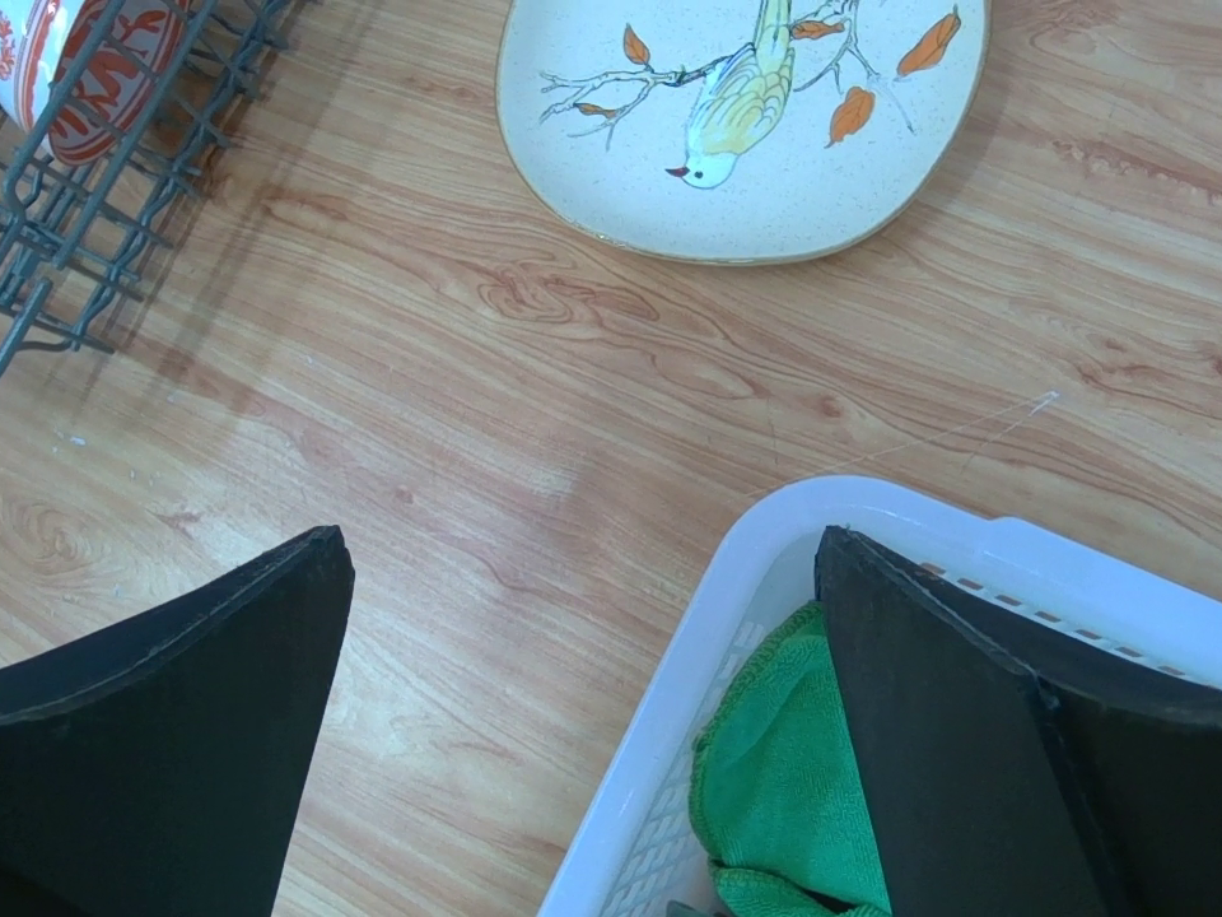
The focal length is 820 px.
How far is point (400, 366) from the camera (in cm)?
37.1
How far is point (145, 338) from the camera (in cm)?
40.2
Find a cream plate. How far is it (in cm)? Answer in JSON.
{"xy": [727, 129], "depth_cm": 34.7}
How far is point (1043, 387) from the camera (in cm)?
31.3
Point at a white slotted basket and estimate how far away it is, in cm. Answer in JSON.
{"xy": [637, 861], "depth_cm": 22.7}
